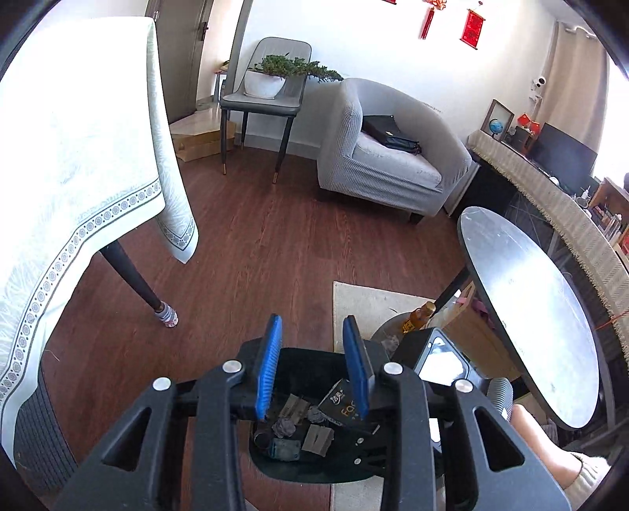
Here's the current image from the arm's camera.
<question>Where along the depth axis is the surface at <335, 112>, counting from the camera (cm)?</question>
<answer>94.4 cm.</answer>
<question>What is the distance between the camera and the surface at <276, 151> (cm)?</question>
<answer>157.7 cm.</answer>
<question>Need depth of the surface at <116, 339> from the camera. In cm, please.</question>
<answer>51.1 cm.</answer>
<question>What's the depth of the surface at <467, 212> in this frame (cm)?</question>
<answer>36.0 cm.</answer>
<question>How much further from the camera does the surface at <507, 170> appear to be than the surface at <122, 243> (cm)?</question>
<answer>28.8 cm.</answer>
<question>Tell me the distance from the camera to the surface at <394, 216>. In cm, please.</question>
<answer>132.0 cm.</answer>
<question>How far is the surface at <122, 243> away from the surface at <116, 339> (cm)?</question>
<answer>42.1 cm.</answer>
